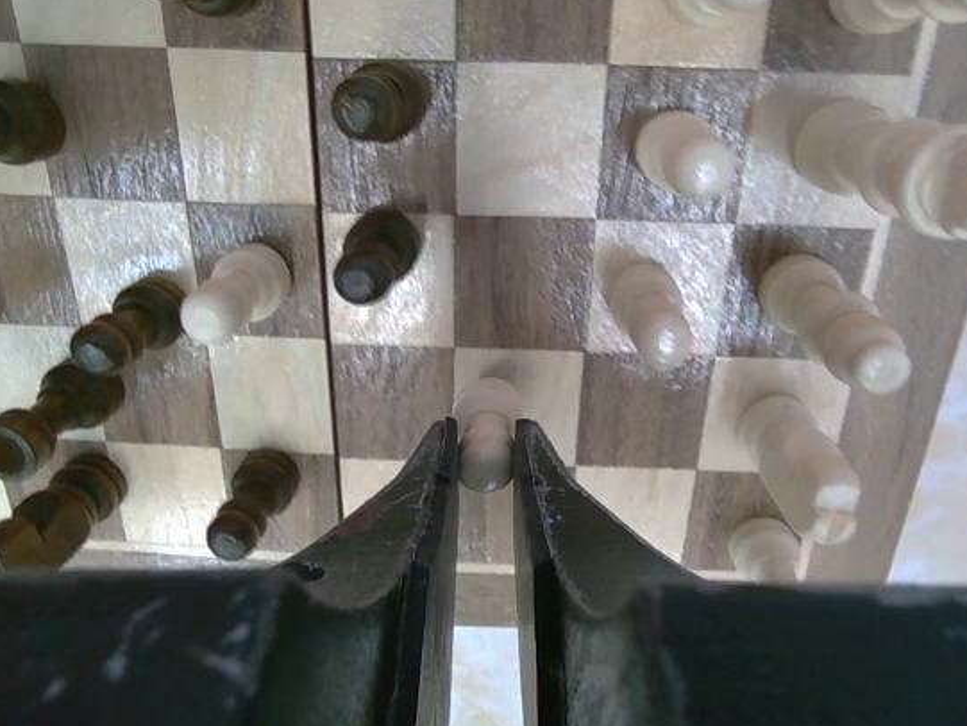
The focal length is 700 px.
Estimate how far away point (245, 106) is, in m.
0.142
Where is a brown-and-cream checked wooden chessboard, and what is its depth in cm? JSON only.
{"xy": [208, 147], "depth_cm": 14.5}
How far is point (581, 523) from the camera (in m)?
0.091
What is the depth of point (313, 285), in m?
0.156
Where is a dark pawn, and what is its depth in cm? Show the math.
Position in the image: (143, 320)
Edges: (72, 358), (183, 296)
Span in the image = sqrt((183 - 72)**2 + (358 - 296)**2) = 127 px
Physical span ~ 2.7 cm
Distance from the camera = focal length * physical span / span in the image = 700 * 2.7 / 127 = 14.9 cm
